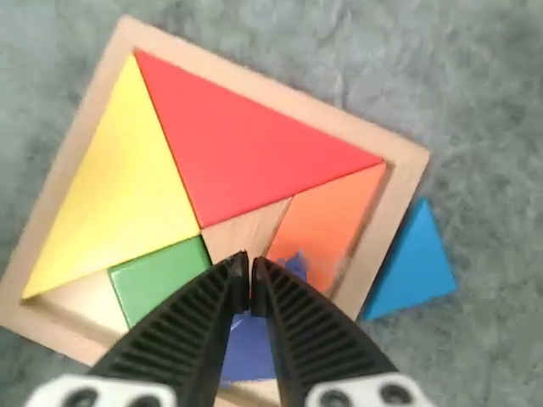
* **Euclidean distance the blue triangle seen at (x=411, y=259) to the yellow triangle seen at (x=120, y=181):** 108 mm
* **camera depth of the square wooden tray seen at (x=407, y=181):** 136 mm
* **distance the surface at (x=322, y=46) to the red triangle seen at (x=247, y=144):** 49 mm
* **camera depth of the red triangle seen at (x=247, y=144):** 135 mm
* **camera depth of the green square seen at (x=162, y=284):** 135 mm
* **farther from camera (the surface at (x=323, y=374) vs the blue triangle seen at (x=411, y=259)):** The blue triangle seen at (x=411, y=259)
